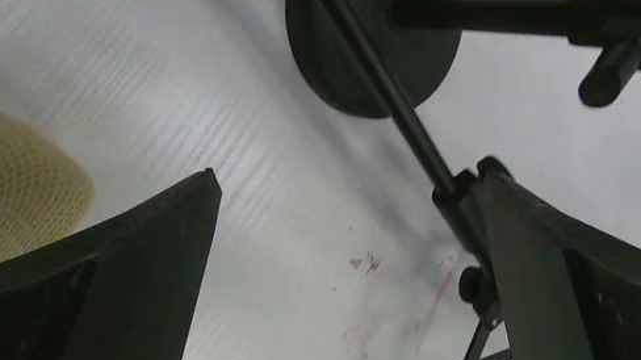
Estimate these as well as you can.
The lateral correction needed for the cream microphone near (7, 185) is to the left.
